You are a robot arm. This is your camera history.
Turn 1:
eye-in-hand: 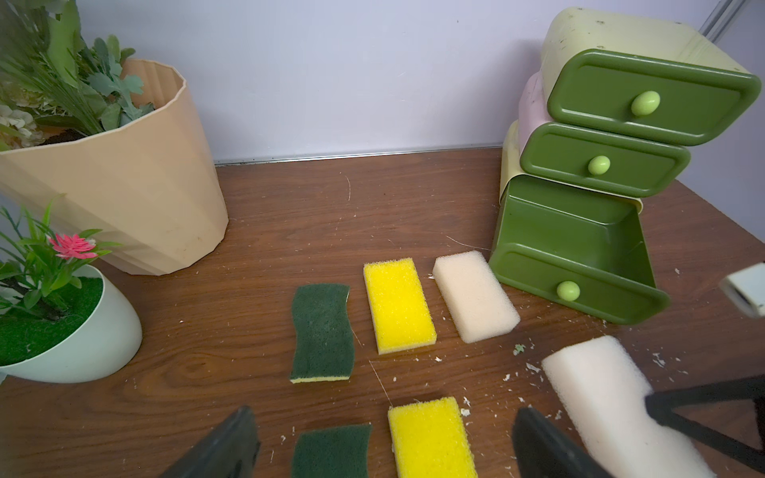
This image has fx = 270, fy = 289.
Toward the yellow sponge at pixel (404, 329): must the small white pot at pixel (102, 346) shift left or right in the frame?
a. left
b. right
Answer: b.
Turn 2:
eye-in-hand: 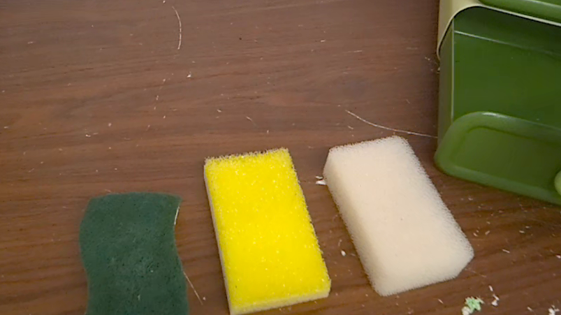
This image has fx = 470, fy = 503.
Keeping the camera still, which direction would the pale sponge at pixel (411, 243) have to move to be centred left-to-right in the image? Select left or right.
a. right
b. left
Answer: b.
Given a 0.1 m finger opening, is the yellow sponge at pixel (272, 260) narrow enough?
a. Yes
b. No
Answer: a.
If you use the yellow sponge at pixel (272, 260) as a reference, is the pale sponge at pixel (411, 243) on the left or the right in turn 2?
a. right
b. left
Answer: a.
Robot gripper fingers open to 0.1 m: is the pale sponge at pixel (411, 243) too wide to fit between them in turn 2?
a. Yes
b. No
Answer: b.
